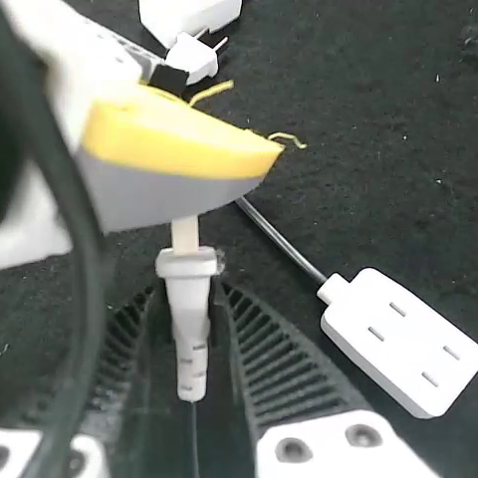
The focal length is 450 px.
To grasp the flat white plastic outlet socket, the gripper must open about 1.2 in.
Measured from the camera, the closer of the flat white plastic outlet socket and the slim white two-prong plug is the slim white two-prong plug.
